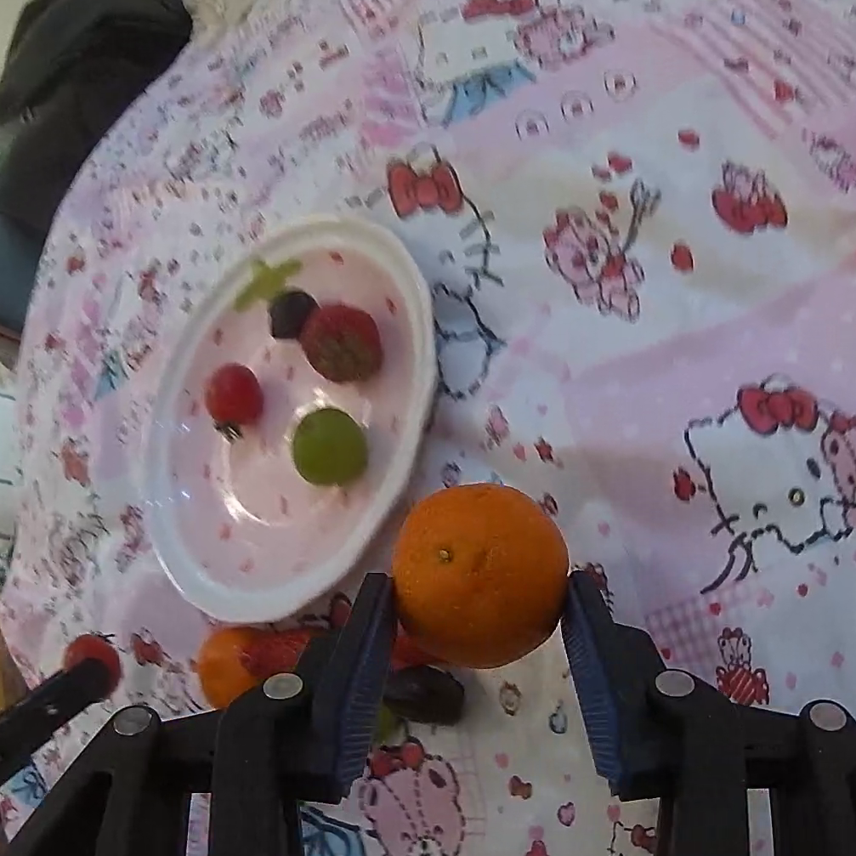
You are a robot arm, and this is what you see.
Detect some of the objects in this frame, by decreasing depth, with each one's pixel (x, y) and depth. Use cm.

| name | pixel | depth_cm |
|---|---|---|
| pink plate | [235, 528] | 24.8 |
| small red tomato | [234, 397] | 24.4 |
| dark purple fruit | [288, 312] | 24.4 |
| red strawberry | [342, 342] | 20.9 |
| green lime | [329, 447] | 20.5 |
| red strawberry | [272, 653] | 18.5 |
| dark purple fruit | [429, 694] | 15.6 |

